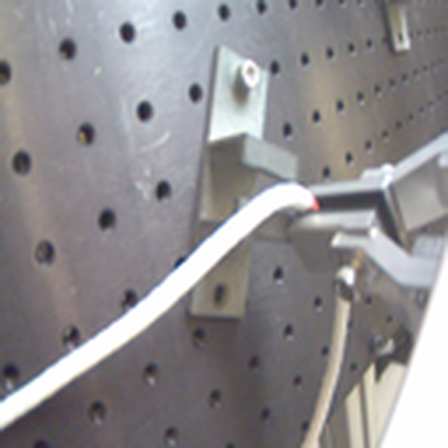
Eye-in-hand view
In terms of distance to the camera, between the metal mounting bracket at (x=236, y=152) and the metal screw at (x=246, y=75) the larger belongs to the metal screw.
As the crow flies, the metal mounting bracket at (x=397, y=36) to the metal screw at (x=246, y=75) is 164 millimeters.
